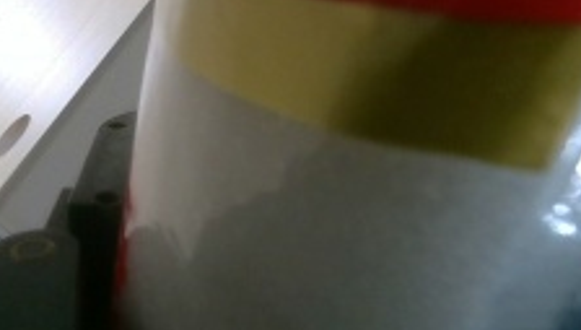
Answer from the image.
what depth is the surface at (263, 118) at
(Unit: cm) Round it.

Looks like 6 cm.

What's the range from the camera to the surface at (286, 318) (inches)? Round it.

The surface at (286, 318) sits about 3 in away.

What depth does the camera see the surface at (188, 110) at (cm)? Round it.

The camera is 7 cm from the surface at (188, 110).

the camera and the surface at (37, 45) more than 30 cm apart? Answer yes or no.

Yes.

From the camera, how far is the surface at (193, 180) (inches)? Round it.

The surface at (193, 180) sits about 3 in away.

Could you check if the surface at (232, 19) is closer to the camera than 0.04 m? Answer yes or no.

No.

